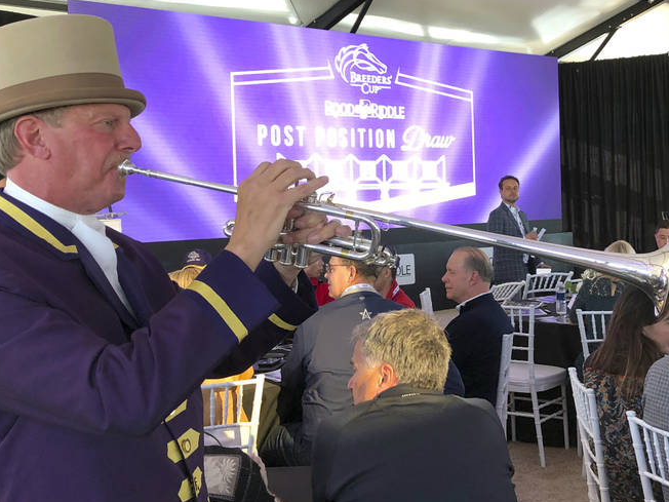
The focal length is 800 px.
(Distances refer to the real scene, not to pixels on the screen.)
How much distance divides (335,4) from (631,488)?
269 inches

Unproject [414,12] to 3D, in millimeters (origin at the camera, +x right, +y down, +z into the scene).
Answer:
(902, -2688, 8990)

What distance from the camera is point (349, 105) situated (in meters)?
8.23

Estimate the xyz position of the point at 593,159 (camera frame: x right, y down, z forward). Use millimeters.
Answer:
(3894, -1376, 11725)

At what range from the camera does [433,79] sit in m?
8.85

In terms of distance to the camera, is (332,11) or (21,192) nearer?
(21,192)

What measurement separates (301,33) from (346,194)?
165 cm

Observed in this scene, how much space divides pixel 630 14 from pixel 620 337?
855cm

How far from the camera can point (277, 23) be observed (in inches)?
330

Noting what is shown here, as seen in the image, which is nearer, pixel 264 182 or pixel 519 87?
pixel 264 182

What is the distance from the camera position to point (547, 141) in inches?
395

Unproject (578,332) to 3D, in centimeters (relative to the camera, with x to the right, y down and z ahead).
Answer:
(151, 50, 482)

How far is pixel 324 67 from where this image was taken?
26.5 feet

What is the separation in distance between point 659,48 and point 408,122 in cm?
536

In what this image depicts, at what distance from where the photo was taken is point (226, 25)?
24.4ft

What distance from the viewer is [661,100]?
38.3ft

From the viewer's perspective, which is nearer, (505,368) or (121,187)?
(121,187)

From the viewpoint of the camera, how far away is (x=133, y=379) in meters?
1.02

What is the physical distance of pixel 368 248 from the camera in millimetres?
1565

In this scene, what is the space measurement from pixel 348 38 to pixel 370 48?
0.98ft

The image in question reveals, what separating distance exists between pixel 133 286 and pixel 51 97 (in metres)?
0.31

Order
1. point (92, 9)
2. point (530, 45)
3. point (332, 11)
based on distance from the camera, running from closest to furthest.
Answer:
point (92, 9) → point (332, 11) → point (530, 45)

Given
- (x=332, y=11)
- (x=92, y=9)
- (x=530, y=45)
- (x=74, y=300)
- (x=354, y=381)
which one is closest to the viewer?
(x=74, y=300)
